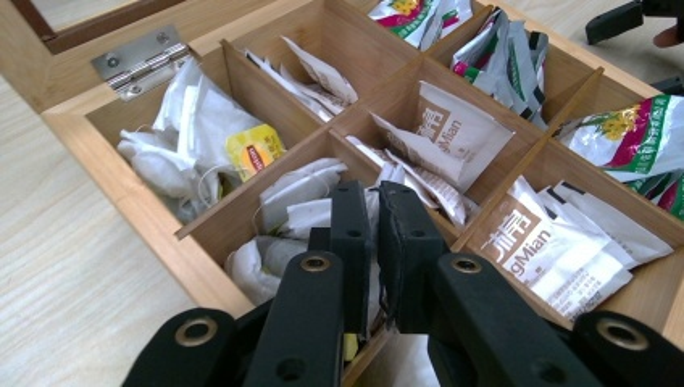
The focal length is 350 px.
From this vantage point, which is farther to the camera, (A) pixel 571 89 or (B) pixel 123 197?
(A) pixel 571 89

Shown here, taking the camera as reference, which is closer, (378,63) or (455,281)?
(455,281)

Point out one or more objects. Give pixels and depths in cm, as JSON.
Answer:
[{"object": "white tea bag", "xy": [300, 212], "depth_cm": 13.1}]

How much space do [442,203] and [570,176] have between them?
6.4cm

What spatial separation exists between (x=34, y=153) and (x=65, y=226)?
0.191ft

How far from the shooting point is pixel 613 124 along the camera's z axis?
0.18 meters

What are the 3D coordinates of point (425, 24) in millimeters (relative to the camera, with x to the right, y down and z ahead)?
(50, -102, 211)

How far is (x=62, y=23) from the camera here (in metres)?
0.13

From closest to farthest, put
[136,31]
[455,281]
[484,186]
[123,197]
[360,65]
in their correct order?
1. [455,281]
2. [123,197]
3. [136,31]
4. [484,186]
5. [360,65]

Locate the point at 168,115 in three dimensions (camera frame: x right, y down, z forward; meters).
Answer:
(-0.070, -0.032, 0.140)

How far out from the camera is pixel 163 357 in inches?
2.03

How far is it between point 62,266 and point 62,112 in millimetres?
88

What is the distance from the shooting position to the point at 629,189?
0.478 feet

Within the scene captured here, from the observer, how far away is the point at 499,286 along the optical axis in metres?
0.07

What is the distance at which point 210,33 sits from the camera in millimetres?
170

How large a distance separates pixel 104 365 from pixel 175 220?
9.6 centimetres

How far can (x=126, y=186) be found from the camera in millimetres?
124

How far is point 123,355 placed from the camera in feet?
0.53
